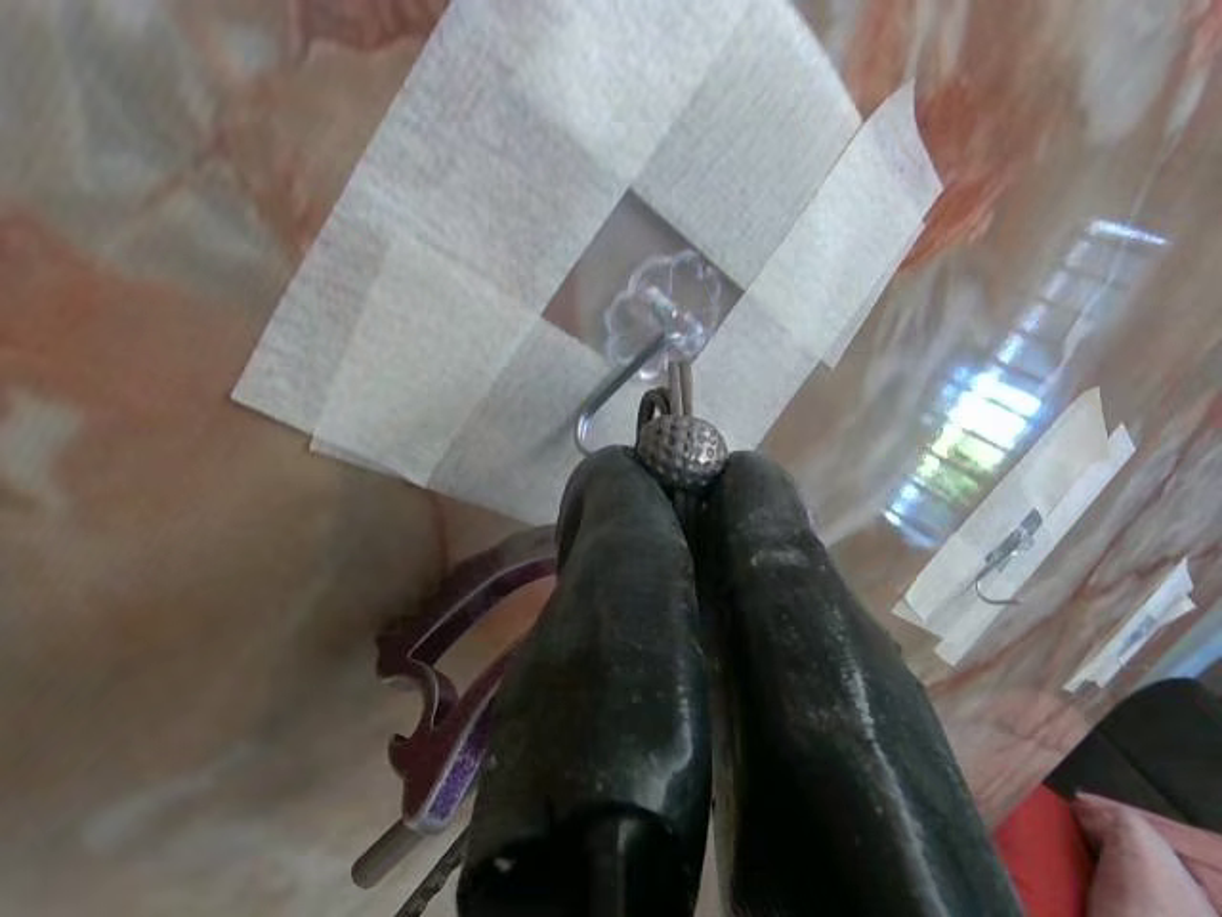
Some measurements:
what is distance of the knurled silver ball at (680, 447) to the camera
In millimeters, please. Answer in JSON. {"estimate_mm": 113}
